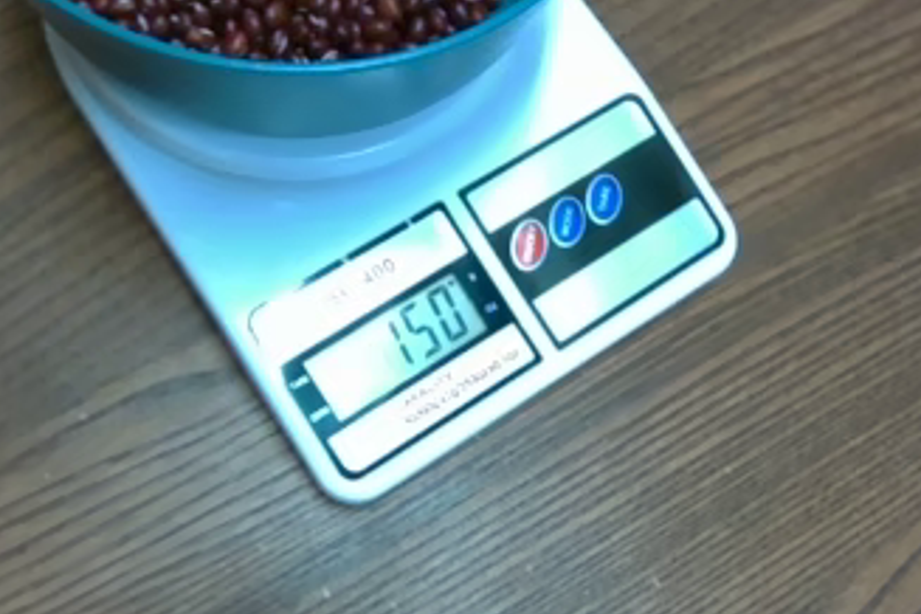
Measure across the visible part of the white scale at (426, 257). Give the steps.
Real span ≈ 15.1 cm
Edge pixels: (192, 280), (599, 23)
Span in pixels = √((599 − 192)² + (280 − 23)²) = 481 px
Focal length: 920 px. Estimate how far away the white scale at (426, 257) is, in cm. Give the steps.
Distance = focal length × real span ÷ span in pixels = 920 × 15.1 ÷ 481 = 28.9 cm
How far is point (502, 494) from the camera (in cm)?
27.4
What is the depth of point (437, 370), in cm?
26.3
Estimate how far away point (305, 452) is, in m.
0.255
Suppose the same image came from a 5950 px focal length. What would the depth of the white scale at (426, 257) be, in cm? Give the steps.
Distance = focal length × real span ÷ span in pixels = 5950 × 15.1 ÷ 481 = 186.8 cm
